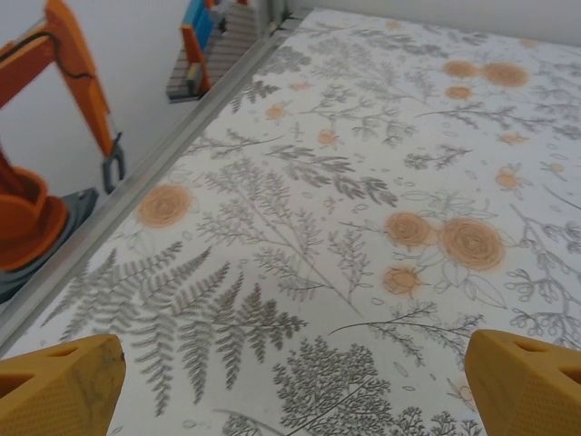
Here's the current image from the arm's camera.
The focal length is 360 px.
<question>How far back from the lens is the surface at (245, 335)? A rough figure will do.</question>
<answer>0.21m.</answer>
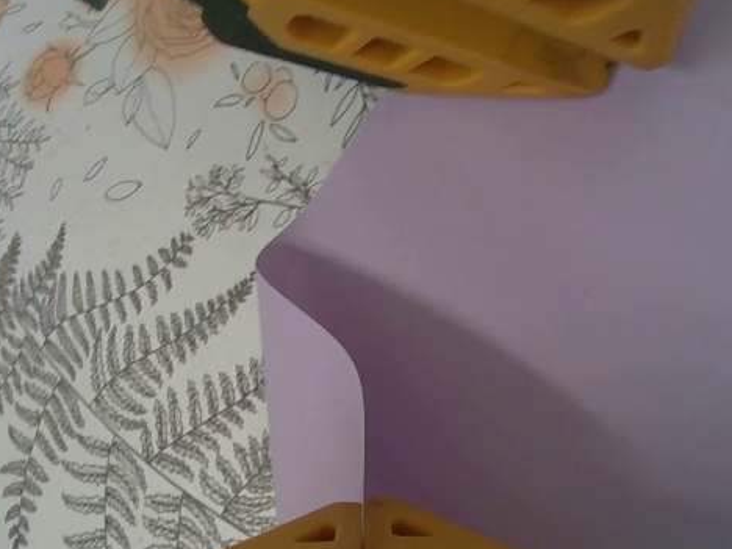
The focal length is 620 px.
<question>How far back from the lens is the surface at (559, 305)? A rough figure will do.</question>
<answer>0.11m.</answer>
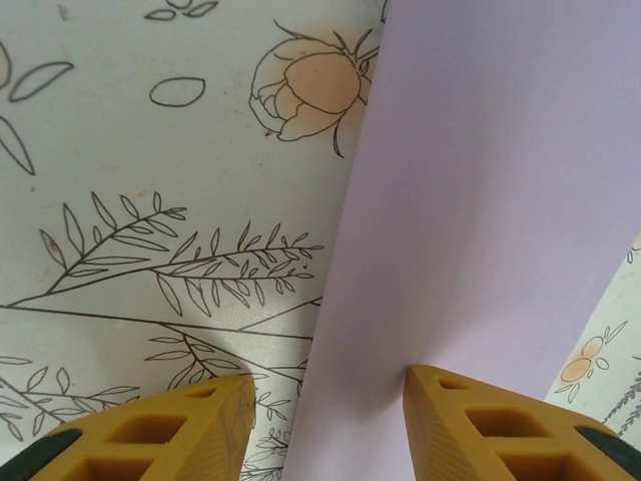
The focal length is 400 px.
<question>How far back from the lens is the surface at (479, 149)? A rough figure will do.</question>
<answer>0.08m.</answer>
